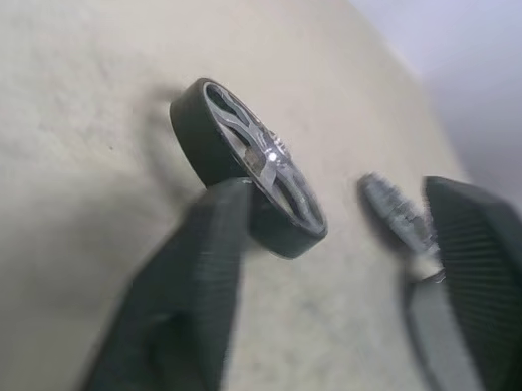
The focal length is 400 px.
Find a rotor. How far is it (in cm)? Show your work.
Pixel: (243, 163)
Opposite edges: (180, 97), (316, 242)
Size in pixels = √((316 - 180)² + (242 - 97)²) = 199 px
Actual size ≈ 7.4 cm
Depth = focal length · actual size / size in pixels = 400 · 7.4 / 199 = 14.9 cm
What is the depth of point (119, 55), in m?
0.147
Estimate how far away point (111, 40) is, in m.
0.148
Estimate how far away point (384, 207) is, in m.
0.259
